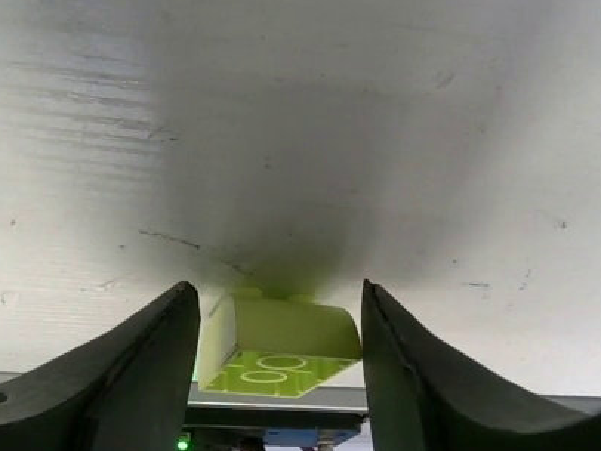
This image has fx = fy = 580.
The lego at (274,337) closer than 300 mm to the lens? Yes
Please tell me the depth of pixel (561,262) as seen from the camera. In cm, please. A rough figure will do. Around 15 cm
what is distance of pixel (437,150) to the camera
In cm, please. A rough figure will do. Around 10 cm
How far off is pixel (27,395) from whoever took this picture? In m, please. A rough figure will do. Around 0.08 m
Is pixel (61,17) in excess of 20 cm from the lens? No
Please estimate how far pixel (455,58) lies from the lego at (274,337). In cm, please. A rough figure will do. Around 8 cm
